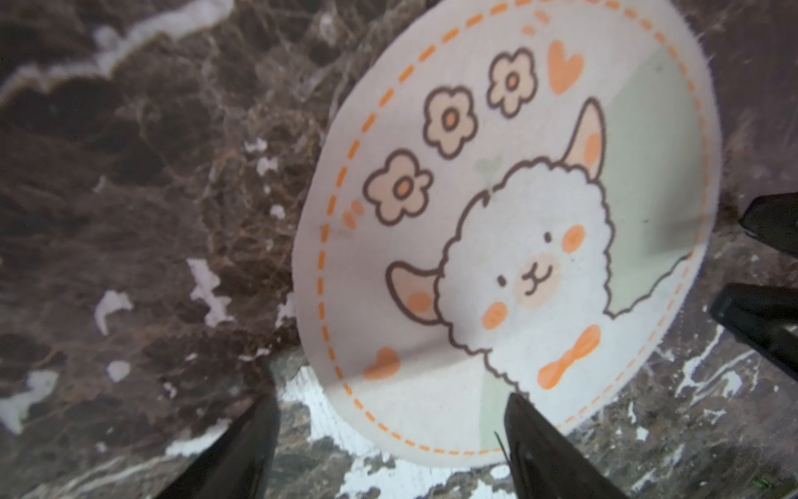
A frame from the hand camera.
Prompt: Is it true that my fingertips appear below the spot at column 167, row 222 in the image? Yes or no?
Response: Yes.

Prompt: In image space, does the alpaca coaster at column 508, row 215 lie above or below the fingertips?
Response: In the shot, the alpaca coaster at column 508, row 215 is above the fingertips.

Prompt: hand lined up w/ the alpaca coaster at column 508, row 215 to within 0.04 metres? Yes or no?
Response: no

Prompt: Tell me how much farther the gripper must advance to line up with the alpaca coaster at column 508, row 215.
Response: 0.032 metres ahead.

